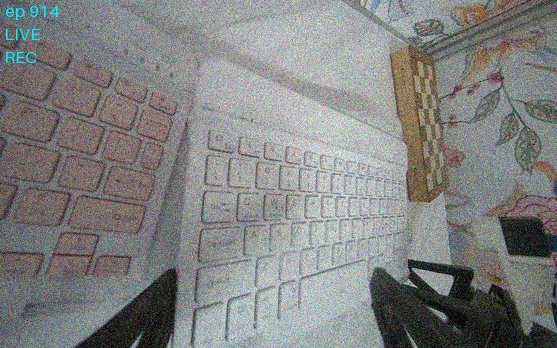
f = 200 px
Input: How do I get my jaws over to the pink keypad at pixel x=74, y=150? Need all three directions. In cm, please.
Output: Left: 10.0 centimetres, then up: 5.2 centimetres, then forward: 2.8 centimetres
